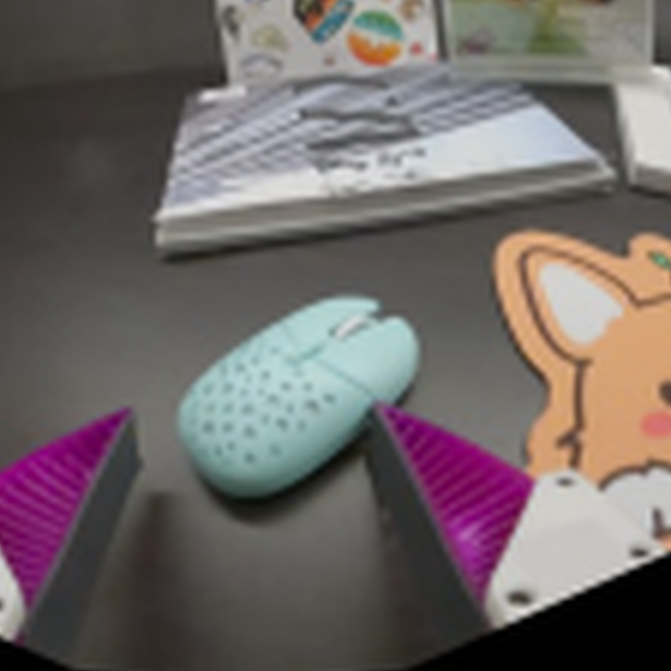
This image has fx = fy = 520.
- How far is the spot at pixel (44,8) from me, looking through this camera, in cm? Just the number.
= 47.7
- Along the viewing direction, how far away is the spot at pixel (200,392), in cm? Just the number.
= 18.7
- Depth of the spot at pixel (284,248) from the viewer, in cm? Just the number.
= 29.9
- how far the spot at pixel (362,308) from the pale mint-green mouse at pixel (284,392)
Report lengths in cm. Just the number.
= 5.5
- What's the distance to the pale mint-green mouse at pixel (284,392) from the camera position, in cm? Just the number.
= 18.0
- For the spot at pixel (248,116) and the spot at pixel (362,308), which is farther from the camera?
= spot at pixel (248,116)
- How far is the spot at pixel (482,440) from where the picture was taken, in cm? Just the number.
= 20.9
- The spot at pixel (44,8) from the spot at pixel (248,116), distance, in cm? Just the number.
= 36.3
